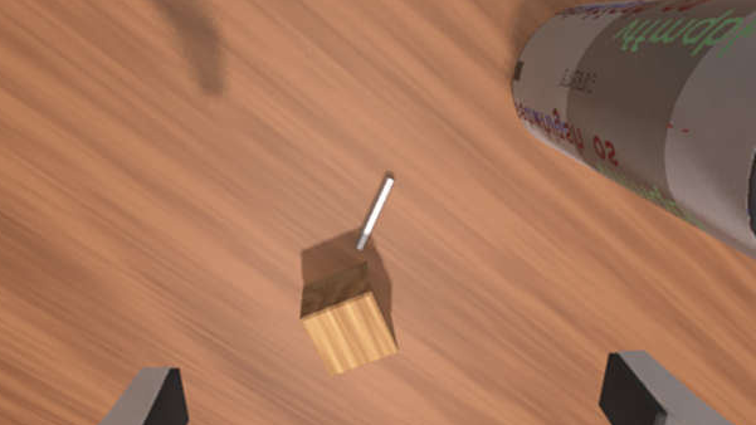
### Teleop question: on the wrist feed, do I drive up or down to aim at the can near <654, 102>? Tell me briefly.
Should be up.

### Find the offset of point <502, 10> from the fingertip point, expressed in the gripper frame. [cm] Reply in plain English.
Approximately 4.8 cm to the right, 8.4 cm up and 11.0 cm forward.

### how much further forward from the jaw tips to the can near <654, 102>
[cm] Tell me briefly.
Roughly 1.2 cm.

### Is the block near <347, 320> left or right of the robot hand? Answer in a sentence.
For the block near <347, 320>, it's left.

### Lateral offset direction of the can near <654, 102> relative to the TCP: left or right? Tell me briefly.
Going by the photo, right.

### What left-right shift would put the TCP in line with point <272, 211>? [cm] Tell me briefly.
Should be 4.2 cm to the left.

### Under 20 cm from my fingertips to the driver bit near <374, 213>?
yes

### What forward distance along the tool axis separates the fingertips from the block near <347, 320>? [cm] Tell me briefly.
Estimated 7.7 cm.

